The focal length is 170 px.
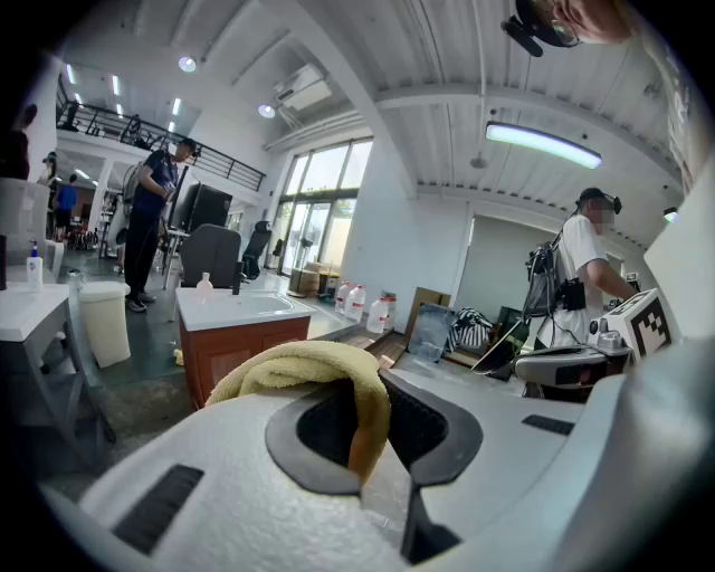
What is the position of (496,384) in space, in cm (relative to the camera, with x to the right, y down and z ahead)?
(182.6, 135.5, 178.9)

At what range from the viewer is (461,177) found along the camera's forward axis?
223.6 cm

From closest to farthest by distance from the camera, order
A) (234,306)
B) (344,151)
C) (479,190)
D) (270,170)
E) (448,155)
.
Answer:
(234,306)
(448,155)
(479,190)
(344,151)
(270,170)

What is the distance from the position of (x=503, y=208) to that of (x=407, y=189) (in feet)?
5.73

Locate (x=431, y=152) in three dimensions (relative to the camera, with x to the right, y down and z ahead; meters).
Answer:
(0.945, -1.907, 1.912)

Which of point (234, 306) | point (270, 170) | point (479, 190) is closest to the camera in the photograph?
point (234, 306)

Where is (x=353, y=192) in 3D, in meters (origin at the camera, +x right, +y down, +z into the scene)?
(-0.275, -2.353, 3.856)

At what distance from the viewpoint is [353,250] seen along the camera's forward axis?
11.533 feet

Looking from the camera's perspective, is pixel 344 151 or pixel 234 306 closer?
pixel 234 306

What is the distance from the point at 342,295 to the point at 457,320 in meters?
1.83

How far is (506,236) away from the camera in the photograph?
2.32 metres

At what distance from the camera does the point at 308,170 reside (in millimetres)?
4678

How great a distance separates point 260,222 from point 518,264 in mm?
4109

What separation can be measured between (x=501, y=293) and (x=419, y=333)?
5.137 feet

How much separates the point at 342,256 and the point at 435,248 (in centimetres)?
191.3

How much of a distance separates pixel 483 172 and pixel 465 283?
5.871ft

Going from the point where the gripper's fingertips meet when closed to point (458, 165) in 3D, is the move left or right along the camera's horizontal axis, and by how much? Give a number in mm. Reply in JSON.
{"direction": "right", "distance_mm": 1394}

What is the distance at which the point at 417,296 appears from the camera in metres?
2.91

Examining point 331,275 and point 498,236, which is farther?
point 331,275

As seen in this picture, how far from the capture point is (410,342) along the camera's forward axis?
2433 mm

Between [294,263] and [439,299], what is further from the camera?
[294,263]

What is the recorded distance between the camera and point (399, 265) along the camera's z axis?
3093 mm

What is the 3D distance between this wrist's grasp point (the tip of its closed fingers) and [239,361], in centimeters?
73.1

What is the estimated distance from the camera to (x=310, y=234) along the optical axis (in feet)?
14.54

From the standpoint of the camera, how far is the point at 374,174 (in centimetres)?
336.4

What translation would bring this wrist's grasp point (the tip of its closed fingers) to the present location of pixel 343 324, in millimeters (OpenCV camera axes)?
(-290, 446, 2104)

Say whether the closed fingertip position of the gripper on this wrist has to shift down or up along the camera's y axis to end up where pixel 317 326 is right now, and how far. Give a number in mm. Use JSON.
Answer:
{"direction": "down", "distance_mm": 403}
